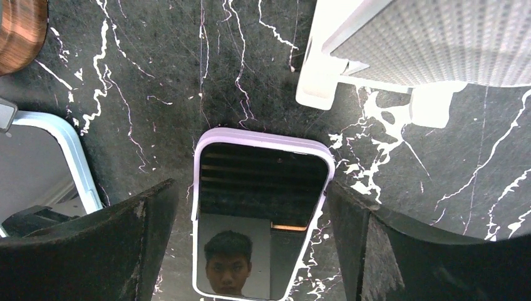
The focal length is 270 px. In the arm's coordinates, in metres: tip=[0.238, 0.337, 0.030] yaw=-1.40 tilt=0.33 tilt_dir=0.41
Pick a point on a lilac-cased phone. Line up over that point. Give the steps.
Lilac-cased phone: pixel (260, 213)
Spot straight below the gripper: (252, 180)
Error right in the image: about 0.004 m
Error up in the image: about -0.026 m
Image right, in the arm's axes = (cos(yaw), sin(yaw)) = (cos(-1.40), sin(-1.40)) = (0.170, -0.985)
Image up, in the arm's axes = (-sin(yaw), cos(yaw)) = (0.985, 0.170)
Move = error right * image right + error up * image up = 0.004 * (0.170, -0.985) + (-0.026) * (0.985, 0.170) = (-0.025, -0.008) m
New position = tip + move = (0.238, 0.337) + (-0.025, -0.008) = (0.213, 0.329) m
Length of the move = sqrt((-0.025)^2 + (-0.008)^2) = 0.026 m
Lined up to begin with (within 0.02 m)? 0.026 >= 0.02, so no
